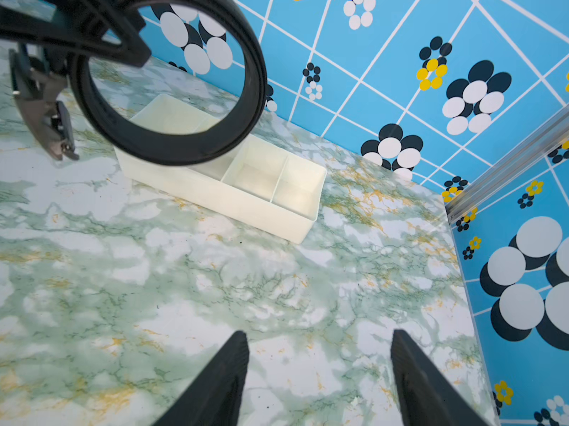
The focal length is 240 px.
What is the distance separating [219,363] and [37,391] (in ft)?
0.928

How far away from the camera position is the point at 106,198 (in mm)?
362

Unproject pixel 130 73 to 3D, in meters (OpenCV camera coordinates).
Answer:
(-0.309, -0.266, 0.523)

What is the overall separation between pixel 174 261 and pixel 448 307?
493mm

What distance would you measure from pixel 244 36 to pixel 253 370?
325mm

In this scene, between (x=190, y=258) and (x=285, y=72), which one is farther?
(x=285, y=72)

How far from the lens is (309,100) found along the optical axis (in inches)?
21.22

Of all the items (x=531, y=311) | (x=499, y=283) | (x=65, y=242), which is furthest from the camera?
(x=499, y=283)

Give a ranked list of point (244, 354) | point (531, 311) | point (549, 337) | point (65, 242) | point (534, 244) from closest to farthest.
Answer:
1. point (244, 354)
2. point (65, 242)
3. point (549, 337)
4. point (531, 311)
5. point (534, 244)

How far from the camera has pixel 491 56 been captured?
0.393 metres

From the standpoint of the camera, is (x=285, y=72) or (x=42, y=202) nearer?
(x=42, y=202)

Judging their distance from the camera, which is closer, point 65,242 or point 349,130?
point 65,242

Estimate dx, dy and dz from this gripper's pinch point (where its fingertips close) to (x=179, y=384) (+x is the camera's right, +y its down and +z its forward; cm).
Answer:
(-12.2, 12.2, 17.7)

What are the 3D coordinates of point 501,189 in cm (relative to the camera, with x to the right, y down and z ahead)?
(52.0, -5.1, 51.3)

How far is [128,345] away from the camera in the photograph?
0.280 m

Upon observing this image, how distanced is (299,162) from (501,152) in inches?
19.21

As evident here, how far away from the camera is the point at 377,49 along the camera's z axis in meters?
0.436

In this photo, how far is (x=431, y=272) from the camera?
0.478 m

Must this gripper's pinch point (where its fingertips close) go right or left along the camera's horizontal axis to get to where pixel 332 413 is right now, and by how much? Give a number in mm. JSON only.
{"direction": "right", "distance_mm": 48}

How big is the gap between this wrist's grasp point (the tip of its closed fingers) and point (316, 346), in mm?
269

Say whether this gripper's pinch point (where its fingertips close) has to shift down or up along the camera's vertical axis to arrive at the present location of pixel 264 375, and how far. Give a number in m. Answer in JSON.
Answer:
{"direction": "down", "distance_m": 0.134}

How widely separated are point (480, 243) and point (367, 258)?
1.023 feet

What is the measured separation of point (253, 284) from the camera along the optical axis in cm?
35.4

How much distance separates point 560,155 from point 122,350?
2.558ft

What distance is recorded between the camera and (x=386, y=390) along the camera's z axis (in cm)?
32.4

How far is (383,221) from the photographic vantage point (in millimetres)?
519

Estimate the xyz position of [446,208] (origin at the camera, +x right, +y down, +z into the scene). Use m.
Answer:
(0.463, -0.010, 0.634)
